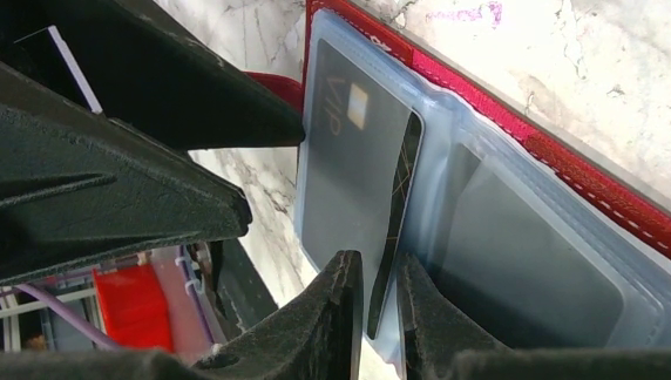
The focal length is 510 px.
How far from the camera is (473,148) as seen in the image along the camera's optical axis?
10.7 cm

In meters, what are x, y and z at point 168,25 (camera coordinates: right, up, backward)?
(-0.054, 0.054, -0.175)

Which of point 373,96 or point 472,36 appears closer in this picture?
point 472,36

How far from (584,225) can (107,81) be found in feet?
0.540

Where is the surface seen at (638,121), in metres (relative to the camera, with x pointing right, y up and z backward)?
(0.052, 0.012, -0.082)

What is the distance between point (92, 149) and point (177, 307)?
56.1cm

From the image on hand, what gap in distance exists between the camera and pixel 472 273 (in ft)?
0.376

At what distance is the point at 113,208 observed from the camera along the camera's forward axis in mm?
148

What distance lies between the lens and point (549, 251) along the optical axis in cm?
9.1

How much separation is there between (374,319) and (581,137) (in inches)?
3.69

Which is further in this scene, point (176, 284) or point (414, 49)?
point (176, 284)

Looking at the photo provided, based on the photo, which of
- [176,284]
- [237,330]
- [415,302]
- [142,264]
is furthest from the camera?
[142,264]

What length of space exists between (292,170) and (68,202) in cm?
9.8

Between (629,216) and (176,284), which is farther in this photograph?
(176,284)

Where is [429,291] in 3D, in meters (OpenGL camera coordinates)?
(0.020, -0.021, -0.106)

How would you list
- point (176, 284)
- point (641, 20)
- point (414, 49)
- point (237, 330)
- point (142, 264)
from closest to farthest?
point (641, 20), point (414, 49), point (237, 330), point (176, 284), point (142, 264)

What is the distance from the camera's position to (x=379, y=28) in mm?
139

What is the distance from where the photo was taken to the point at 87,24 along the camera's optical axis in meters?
0.175

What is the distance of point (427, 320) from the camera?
8.9cm

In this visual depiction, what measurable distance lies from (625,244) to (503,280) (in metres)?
0.032

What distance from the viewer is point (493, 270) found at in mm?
107

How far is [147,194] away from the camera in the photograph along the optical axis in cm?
14.2
